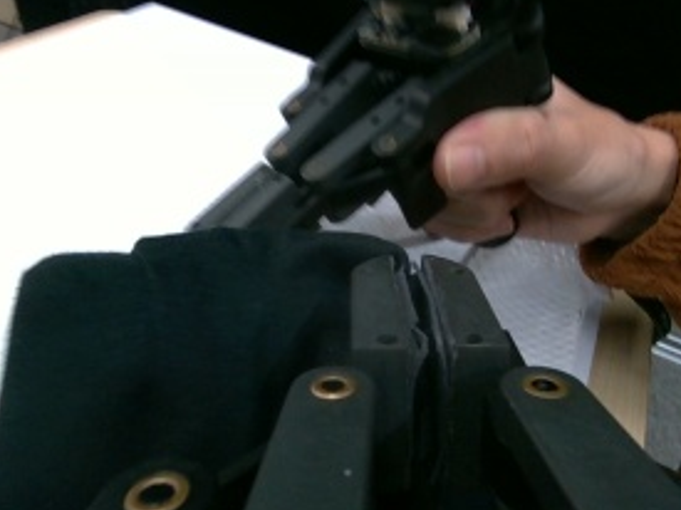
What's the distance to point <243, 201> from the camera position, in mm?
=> 165 millimeters
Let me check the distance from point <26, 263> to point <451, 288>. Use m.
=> 0.276 meters
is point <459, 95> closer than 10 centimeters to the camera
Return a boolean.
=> False
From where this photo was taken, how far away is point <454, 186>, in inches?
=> 7.0 inches
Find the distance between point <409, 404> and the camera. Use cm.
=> 7.7 centimeters
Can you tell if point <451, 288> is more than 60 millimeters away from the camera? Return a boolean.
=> True
